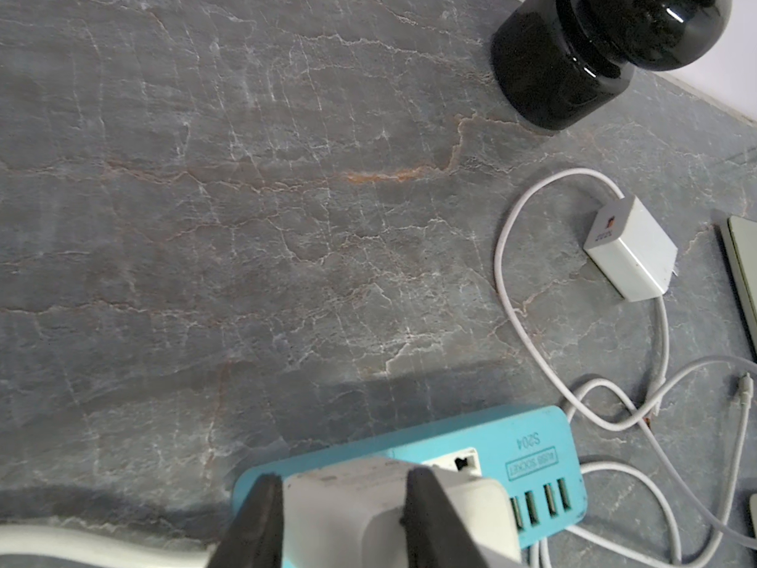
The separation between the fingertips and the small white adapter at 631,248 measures 275 millimeters.
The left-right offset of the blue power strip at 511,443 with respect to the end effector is 80 millimeters to the right.
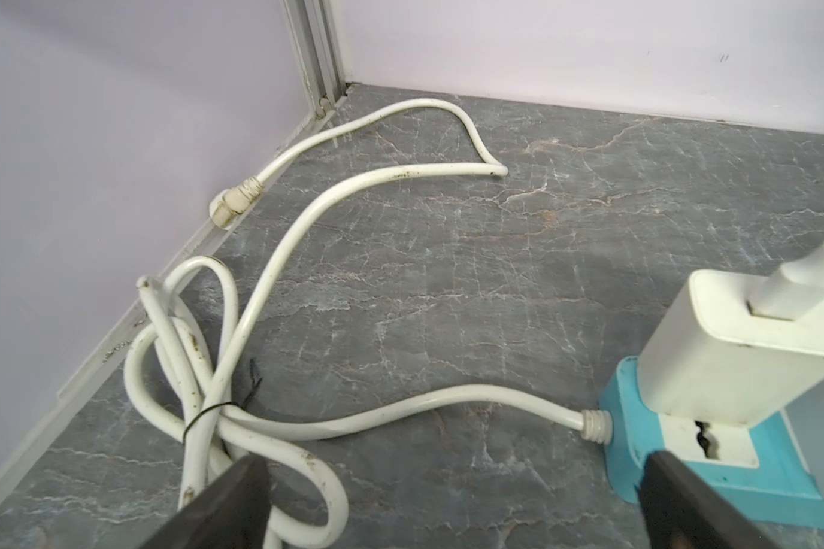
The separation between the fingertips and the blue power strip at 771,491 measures 136 millimeters.
